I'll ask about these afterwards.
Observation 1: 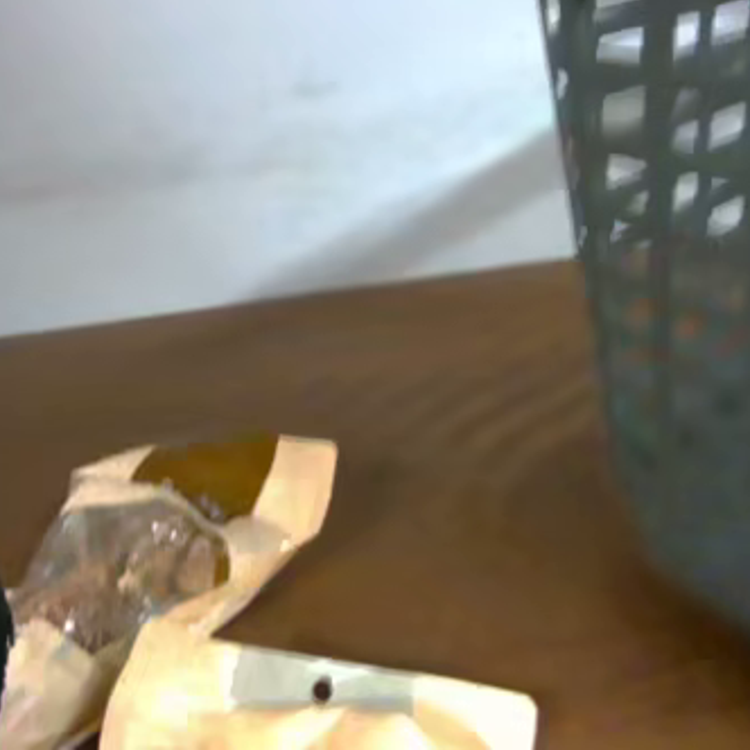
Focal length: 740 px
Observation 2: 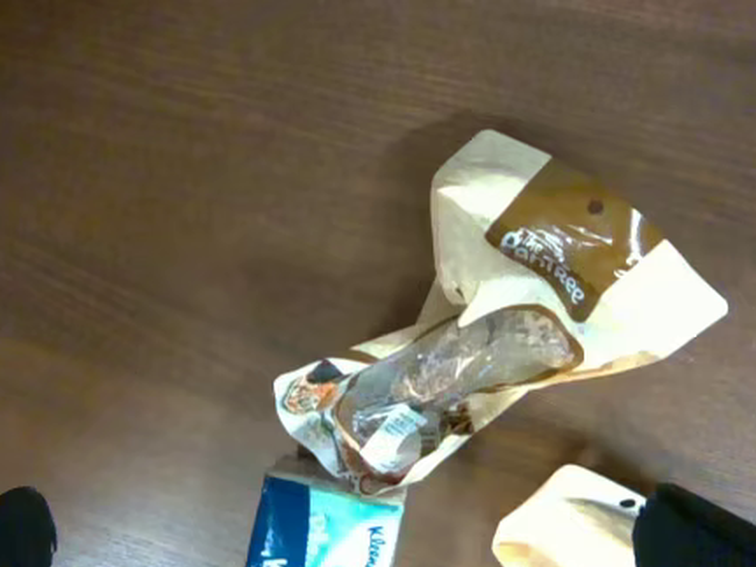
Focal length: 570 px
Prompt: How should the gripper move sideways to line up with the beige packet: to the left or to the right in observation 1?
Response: left

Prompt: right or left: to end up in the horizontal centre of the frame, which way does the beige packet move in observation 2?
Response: left

